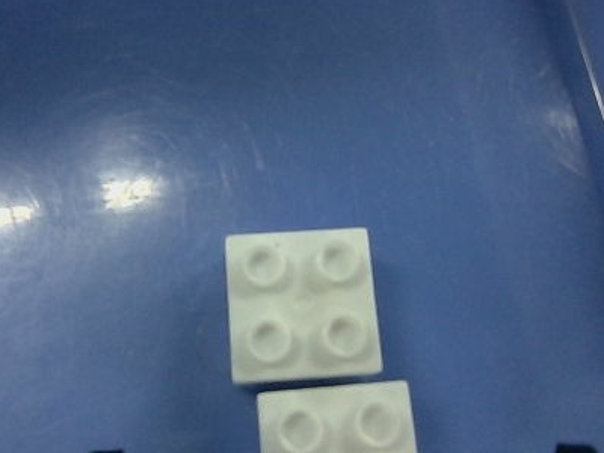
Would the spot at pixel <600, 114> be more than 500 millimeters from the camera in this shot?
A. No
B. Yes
A.
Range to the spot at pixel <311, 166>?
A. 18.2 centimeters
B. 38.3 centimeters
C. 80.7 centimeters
A.
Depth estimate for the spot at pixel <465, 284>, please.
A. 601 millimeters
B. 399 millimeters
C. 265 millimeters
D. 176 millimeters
D.
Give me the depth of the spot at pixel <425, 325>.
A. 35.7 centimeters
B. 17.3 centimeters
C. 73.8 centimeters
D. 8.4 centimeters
B.
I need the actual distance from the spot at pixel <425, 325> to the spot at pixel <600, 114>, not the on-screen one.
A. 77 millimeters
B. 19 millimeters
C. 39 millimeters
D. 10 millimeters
A.
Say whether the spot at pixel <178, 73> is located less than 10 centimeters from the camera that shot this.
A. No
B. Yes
A.
